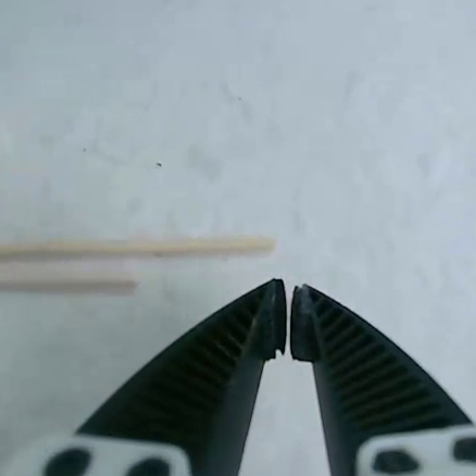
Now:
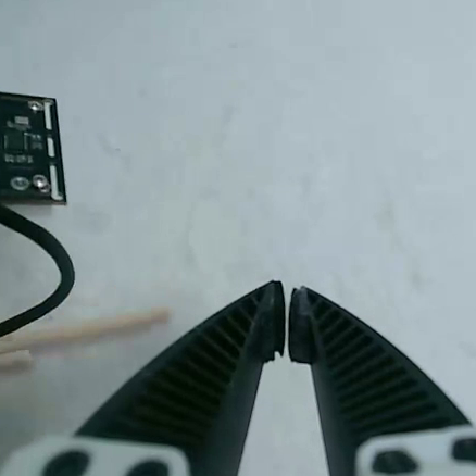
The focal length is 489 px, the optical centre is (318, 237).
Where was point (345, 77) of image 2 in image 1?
out of view
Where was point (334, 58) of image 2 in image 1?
[469, 37]
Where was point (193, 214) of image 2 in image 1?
[307, 177]
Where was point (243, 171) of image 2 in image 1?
[361, 141]
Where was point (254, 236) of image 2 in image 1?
[365, 209]
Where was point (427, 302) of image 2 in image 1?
out of view
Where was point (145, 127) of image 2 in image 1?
[268, 81]
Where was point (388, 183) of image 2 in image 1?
out of view
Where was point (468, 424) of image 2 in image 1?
on the gripper
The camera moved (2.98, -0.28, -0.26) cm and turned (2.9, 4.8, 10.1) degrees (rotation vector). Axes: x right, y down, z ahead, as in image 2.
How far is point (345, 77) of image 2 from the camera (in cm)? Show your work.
Match in image 1: out of view, so can't triangulate
Depth by eye: about 26.4 cm
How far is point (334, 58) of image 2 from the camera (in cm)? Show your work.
Match in image 1: (469, 37)
Lens distortion: small
Corrected for the turn = (469, 37) rotated by (-2.9, -4.8, -10.1) degrees = (389, 50)
Disparity in x = 389 - 334 = 55 px
Pixels from centre = 389 - 318 = 71 px
Depth = (focal length * move right - pixels from centre * move ahead) / disparity = (489 * 2.98 - 71 * (-0.26)) / 55 = (1457.22 - (-18.46)) / 55 = 1475.68 / 55 = 26.8 cm
